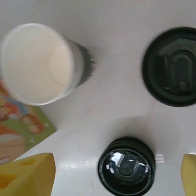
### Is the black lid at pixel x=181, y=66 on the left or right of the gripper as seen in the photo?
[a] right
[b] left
a

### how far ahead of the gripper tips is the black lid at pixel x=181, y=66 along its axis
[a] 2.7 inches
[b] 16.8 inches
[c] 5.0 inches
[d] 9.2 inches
c

